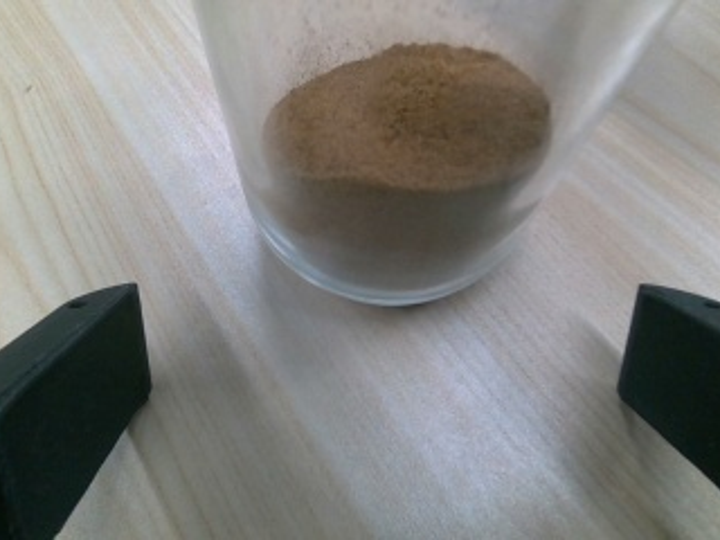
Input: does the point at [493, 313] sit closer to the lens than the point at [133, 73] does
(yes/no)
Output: Yes
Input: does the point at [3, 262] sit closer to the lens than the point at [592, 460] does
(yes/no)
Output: No
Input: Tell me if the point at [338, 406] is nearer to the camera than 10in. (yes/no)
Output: Yes
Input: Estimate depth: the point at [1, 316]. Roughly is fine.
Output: The point at [1, 316] sits 5in from the camera.
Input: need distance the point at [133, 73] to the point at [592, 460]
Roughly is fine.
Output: Going straight from the point at [133, 73] to the point at [592, 460] covers 8in.
